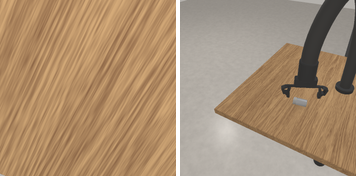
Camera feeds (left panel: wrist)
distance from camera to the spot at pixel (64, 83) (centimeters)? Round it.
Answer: 23 cm.
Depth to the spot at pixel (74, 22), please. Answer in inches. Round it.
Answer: 8 in.
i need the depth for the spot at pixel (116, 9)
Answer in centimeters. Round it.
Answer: 21 cm.
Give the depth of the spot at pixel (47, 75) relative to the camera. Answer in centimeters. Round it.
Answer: 23 cm.
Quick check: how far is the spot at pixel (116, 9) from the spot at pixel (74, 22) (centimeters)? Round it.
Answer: 3 cm.
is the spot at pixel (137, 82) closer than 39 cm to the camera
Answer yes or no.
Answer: Yes.
